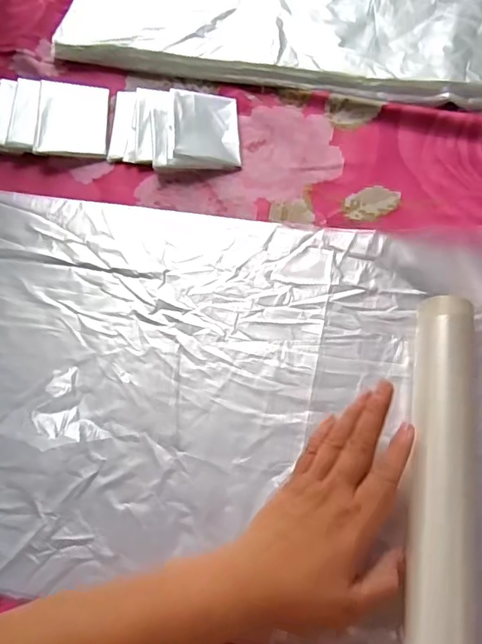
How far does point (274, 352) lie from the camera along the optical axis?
396 millimetres

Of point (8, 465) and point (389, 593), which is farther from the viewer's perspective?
point (8, 465)

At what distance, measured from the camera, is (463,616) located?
0.287 m

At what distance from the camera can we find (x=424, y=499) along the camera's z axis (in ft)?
1.041

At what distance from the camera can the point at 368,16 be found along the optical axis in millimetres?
524

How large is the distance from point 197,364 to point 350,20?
0.386 meters

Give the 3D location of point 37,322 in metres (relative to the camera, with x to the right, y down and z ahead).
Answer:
(-0.161, 0.000, 0.419)

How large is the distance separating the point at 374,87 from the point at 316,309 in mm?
234

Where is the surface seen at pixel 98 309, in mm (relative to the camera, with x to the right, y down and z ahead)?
(-114, -10, 423)

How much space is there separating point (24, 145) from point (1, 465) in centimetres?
28.1

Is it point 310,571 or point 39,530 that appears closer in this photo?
point 310,571

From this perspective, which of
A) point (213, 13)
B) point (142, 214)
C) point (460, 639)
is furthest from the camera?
point (213, 13)

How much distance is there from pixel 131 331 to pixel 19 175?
0.637 ft

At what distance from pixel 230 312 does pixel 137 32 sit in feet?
1.017

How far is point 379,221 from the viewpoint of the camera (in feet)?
1.430

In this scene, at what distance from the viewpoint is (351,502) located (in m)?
0.306

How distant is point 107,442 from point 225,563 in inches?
5.11

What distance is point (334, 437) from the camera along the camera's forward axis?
0.334m

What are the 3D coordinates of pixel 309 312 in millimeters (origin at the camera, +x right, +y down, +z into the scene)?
(54, -8, 408)

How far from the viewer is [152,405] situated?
0.382 meters

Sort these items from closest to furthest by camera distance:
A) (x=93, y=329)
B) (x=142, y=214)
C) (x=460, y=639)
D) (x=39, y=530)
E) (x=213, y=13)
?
(x=460, y=639)
(x=39, y=530)
(x=93, y=329)
(x=142, y=214)
(x=213, y=13)

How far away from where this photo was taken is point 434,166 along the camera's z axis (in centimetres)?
45.7

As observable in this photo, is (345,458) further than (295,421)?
No
